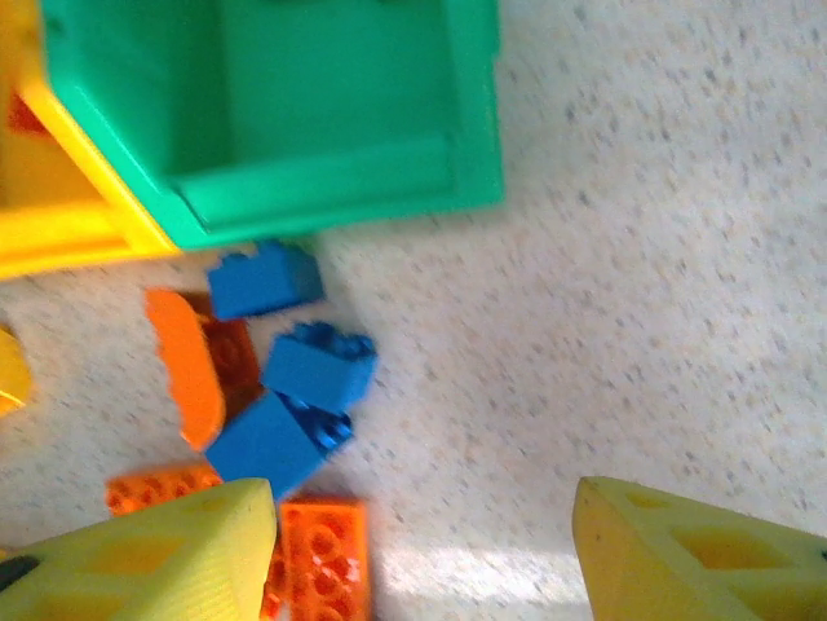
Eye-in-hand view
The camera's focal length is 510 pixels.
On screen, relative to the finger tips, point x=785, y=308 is higher.
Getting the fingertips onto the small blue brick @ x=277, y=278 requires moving 0.05 metres to the left, 0.01 metres up and 0.10 metres forward.
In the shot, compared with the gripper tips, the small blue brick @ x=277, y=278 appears higher.
